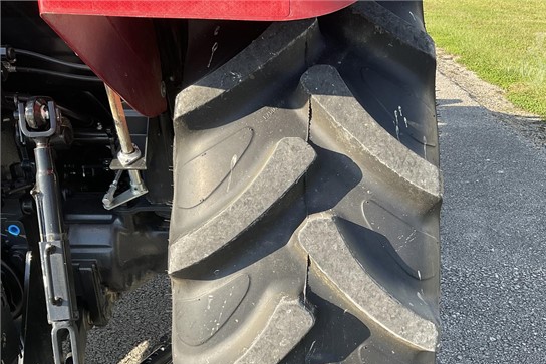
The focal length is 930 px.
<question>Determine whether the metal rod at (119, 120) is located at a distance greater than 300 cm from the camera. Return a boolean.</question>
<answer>False</answer>
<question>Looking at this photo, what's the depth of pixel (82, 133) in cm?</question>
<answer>197</answer>
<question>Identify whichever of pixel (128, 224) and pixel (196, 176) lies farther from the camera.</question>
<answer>pixel (128, 224)</answer>
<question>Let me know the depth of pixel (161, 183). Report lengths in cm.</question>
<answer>187</answer>
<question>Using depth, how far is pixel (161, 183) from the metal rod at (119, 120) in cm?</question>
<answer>31</answer>
